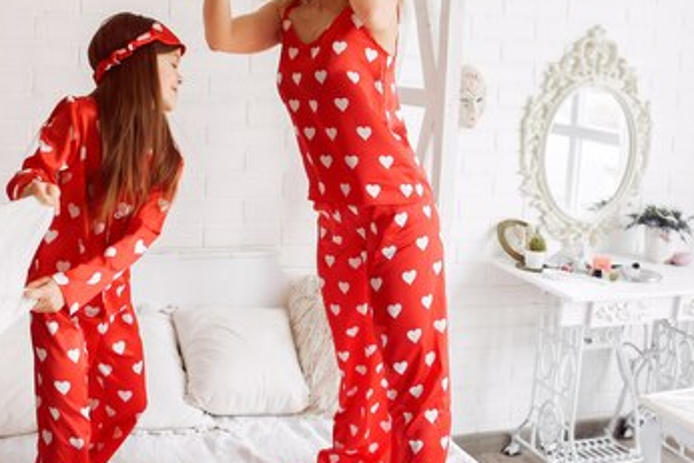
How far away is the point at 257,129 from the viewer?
3.51 m

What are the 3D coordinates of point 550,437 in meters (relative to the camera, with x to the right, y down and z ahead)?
(0.82, 0.83, 4.04)

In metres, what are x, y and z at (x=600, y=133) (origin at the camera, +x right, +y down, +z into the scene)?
(1.07, -0.42, 4.14)

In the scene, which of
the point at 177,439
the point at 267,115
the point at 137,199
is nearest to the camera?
the point at 137,199

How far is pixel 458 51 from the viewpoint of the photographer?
10.2ft

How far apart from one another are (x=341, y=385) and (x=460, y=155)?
1366mm

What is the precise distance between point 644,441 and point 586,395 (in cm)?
89

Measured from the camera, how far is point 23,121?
323cm

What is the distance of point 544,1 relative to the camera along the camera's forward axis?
12.7 feet

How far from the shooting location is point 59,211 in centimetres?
232

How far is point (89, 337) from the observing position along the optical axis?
2.44 m

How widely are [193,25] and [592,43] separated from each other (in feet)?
5.48

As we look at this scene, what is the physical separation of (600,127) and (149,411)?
225 centimetres

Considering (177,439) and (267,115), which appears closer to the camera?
(177,439)

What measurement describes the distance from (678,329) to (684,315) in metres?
0.24

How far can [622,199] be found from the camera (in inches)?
166

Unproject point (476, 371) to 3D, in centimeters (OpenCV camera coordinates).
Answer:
(52, 57, 404)

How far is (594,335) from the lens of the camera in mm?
4205

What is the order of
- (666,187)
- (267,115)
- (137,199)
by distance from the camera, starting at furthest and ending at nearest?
(666,187)
(267,115)
(137,199)

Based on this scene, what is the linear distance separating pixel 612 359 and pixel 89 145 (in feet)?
9.17

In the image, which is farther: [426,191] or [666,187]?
[666,187]

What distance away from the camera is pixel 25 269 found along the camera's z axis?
1964 millimetres
